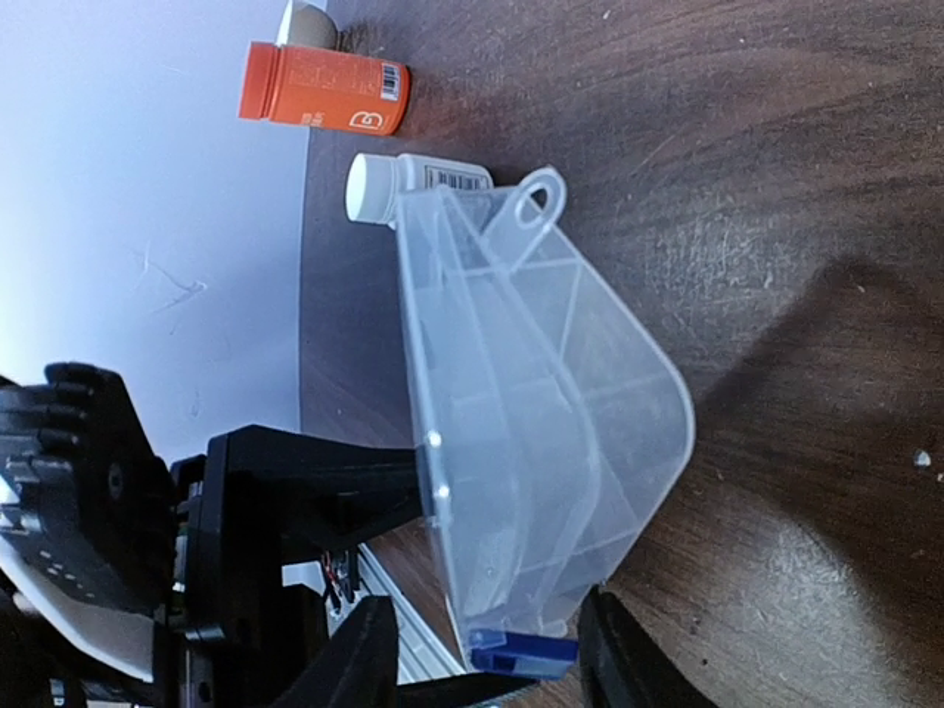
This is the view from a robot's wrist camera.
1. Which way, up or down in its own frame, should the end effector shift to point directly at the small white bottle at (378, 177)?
up
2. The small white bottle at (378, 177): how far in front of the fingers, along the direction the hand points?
about 13.6 centimetres
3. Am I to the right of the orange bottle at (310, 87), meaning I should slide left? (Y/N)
Y
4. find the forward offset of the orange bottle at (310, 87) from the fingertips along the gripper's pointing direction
about 24.2 centimetres
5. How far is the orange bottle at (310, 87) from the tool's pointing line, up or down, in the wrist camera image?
up: 12.7 centimetres
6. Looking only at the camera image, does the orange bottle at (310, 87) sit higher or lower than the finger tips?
higher
